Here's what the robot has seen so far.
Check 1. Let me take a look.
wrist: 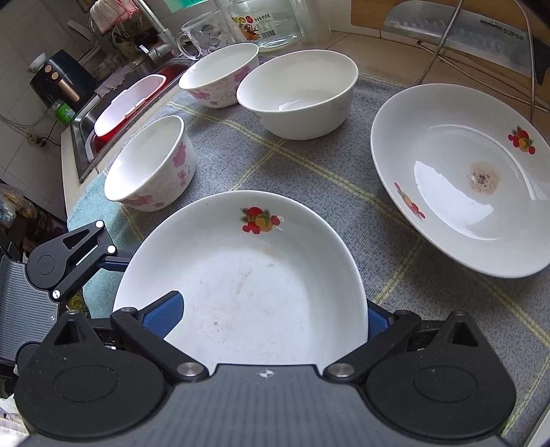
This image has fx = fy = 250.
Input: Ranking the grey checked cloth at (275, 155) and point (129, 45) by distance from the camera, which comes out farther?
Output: point (129, 45)
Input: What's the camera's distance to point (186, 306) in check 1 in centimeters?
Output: 16.2 cm
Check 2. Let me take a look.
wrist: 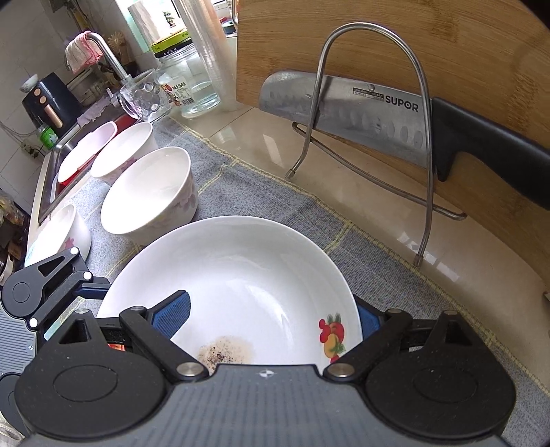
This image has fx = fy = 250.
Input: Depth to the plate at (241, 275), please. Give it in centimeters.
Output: 15.9 cm
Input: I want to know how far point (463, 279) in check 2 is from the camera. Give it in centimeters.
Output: 14.8 cm
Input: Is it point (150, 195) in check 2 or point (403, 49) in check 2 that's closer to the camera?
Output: point (403, 49) in check 2
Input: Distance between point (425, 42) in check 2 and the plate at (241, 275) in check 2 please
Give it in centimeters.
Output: 18.5 cm
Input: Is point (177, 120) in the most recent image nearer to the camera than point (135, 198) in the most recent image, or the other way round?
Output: point (135, 198) in the most recent image
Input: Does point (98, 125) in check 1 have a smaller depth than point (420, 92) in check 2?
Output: no
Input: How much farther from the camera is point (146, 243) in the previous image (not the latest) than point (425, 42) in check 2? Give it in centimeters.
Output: 6.9 cm
